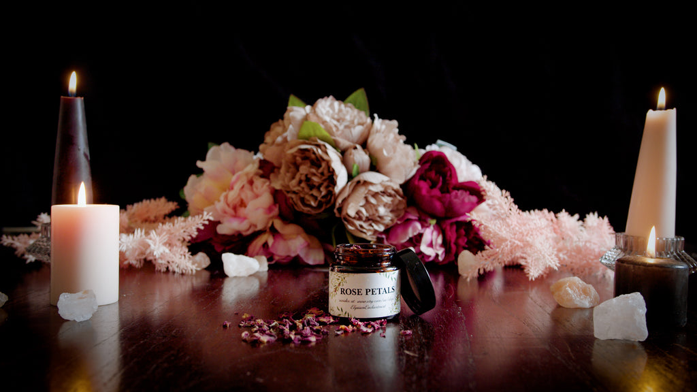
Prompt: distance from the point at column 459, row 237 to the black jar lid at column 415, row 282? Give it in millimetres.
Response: 326mm

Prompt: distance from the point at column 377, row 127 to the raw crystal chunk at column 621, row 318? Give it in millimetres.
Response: 429mm

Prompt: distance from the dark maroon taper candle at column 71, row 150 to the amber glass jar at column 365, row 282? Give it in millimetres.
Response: 365mm

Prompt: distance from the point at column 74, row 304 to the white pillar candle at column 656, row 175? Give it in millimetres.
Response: 589mm

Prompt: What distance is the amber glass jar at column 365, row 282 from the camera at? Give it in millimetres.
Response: 662mm

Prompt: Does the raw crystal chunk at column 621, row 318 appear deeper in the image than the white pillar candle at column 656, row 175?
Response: no

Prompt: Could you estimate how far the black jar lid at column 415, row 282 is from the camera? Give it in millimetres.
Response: 676mm

